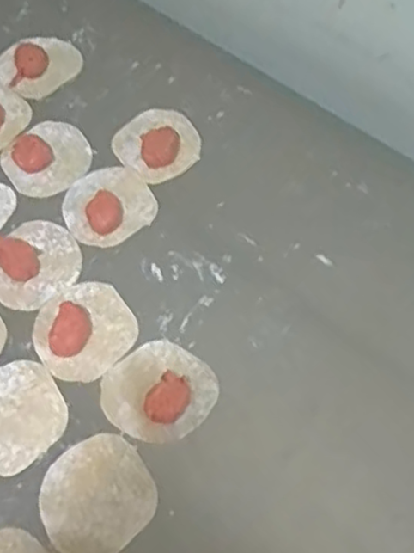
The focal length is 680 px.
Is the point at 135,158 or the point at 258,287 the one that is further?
the point at 135,158

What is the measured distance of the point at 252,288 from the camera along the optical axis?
59.9cm

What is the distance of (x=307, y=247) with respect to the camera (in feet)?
2.045

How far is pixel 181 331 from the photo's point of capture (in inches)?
22.42

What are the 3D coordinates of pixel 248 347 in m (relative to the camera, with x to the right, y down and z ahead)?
(0.034, 0.059, 0.569)

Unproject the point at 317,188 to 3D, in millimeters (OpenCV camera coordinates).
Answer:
(104, -82, 660)

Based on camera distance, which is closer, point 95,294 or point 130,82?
point 95,294

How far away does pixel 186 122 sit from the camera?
682 millimetres

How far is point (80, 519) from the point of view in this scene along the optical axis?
48.5 centimetres

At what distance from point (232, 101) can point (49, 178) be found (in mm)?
203

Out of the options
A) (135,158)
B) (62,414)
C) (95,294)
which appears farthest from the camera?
(135,158)

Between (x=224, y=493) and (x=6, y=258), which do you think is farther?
(x=6, y=258)

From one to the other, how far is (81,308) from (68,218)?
10.3 centimetres

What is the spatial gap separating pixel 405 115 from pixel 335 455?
1.211 feet

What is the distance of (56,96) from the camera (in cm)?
70.3

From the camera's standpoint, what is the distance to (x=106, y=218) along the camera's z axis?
615 mm

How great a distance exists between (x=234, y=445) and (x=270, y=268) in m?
0.166

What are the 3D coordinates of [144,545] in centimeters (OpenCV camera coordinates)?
(-4.4, 19.2, 47.9)

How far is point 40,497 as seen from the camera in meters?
0.490

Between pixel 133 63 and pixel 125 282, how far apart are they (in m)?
0.268

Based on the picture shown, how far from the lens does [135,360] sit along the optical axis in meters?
0.551

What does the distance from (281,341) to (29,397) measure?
211mm

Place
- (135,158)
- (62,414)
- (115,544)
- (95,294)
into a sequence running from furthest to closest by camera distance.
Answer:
(135,158) > (95,294) > (62,414) > (115,544)
